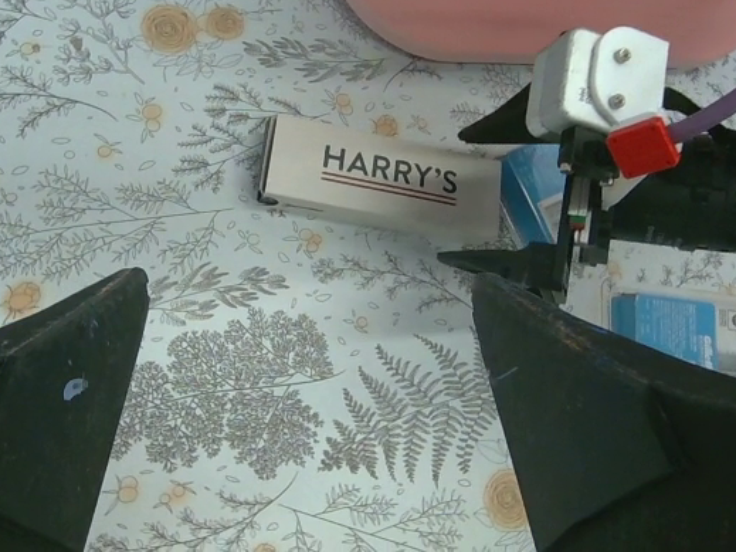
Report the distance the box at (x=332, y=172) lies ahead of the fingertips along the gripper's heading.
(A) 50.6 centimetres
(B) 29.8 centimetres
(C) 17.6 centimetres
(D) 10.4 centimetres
C
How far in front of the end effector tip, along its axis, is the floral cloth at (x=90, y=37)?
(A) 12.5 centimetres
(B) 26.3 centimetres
B
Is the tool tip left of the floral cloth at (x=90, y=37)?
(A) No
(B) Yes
A
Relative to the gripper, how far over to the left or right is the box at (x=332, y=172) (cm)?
1.3 centimetres right
